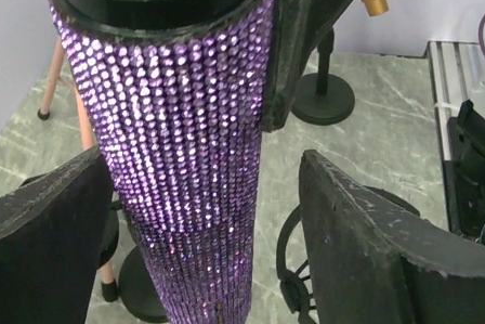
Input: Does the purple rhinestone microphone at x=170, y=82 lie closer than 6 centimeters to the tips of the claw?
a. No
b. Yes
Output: a
